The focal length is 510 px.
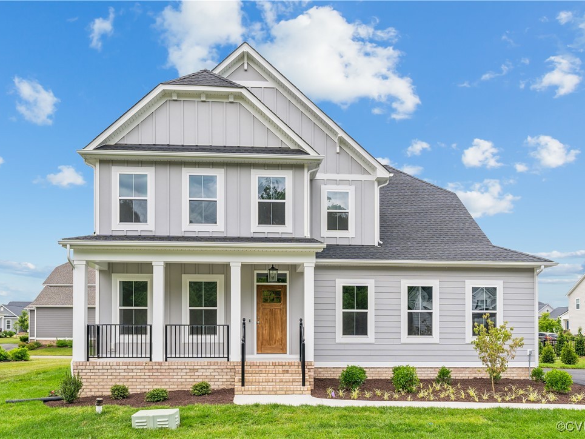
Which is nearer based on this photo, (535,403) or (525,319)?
(535,403)

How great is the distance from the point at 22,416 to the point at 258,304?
6218mm

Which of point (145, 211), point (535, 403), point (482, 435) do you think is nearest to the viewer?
point (482, 435)

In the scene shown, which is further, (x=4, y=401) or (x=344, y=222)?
(x=344, y=222)

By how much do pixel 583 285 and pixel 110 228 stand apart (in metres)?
37.6

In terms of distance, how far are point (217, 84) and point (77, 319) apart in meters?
7.06

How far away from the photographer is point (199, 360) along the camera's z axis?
41.9 ft

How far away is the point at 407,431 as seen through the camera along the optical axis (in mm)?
9006

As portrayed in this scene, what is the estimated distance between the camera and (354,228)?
15.4 m

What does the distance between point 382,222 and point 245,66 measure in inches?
263

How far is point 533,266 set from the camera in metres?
14.8

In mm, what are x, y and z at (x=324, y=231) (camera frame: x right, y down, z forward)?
(969, 374, 15261)

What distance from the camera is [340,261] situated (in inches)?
562

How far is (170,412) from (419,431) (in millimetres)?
4494

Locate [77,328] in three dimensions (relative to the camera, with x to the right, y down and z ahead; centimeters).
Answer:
(-524, 266, 1230)

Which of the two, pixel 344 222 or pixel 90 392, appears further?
pixel 344 222

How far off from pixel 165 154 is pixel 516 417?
10.0 metres

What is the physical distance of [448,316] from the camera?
48.0 ft

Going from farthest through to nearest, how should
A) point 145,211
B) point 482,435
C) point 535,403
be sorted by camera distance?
point 145,211 > point 535,403 > point 482,435

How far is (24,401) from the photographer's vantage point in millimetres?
11638

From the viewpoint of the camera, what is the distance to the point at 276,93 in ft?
52.5

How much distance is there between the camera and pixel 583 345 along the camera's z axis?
2839 centimetres

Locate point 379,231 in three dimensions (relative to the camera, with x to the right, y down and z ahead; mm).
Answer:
(2663, 362, 15555)
